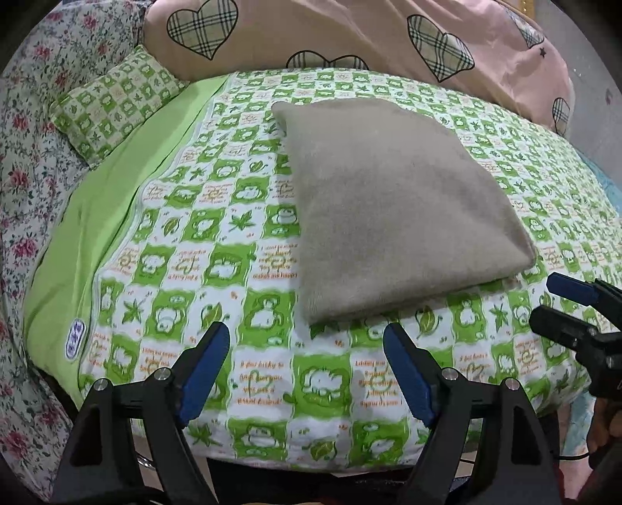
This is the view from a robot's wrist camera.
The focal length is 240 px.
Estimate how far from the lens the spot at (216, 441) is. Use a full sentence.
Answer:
The spot at (216, 441) appears at a camera distance of 12.2 cm.
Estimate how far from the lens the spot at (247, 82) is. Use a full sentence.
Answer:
The spot at (247, 82) appears at a camera distance of 45.3 cm.
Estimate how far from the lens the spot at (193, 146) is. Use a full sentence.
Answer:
The spot at (193, 146) appears at a camera distance of 33.2 cm.
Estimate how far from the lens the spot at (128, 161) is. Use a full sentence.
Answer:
The spot at (128, 161) appears at a camera distance of 32.7 cm.
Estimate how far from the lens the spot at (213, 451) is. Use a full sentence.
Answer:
The spot at (213, 451) appears at a camera distance of 11.8 cm.
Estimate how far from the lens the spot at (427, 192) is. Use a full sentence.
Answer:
The spot at (427, 192) appears at a camera distance of 18.1 cm.
